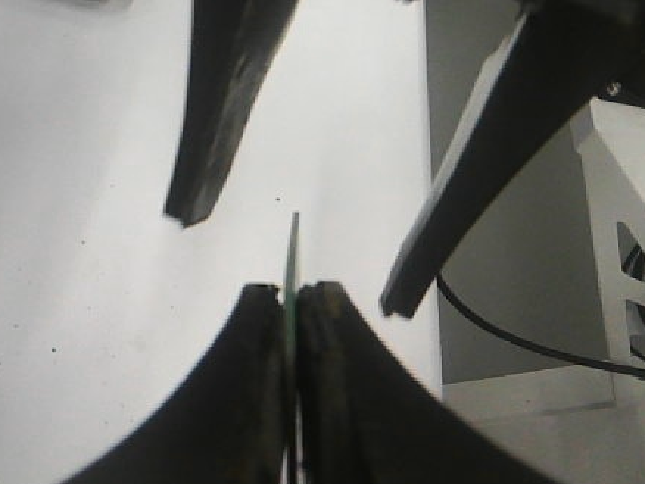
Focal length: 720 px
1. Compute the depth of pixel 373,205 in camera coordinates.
Roughly 14.5 inches.
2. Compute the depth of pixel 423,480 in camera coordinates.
Roughly 2.7 inches.
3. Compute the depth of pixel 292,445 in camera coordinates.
Roughly 4.2 inches.
